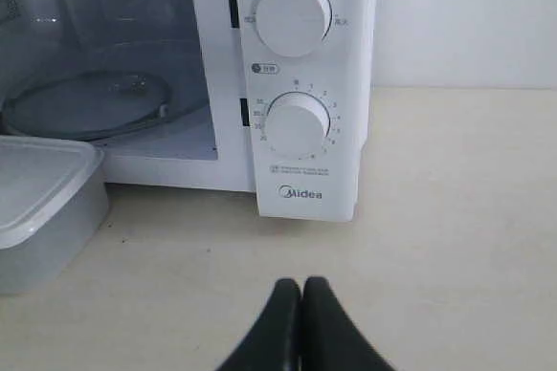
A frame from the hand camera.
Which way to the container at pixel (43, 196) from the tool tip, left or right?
left
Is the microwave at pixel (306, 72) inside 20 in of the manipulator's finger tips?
yes
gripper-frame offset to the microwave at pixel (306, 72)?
0.2 in right, 1.3 in up, 8.5 in forward
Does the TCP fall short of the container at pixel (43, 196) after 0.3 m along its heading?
no
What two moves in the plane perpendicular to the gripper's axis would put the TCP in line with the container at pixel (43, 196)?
7.5 in left, 2.3 in down
